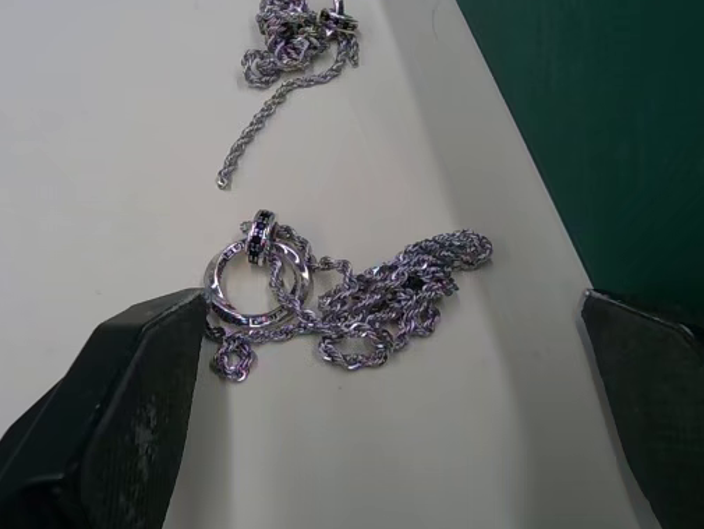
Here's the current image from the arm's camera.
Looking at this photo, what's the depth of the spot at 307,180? I'd say 129 mm.
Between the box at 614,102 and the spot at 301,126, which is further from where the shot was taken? I'd go with the spot at 301,126.
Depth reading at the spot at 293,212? Estimated at 123 mm.
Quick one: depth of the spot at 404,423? Approximately 98 mm.
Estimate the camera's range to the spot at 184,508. 89 mm from the camera.
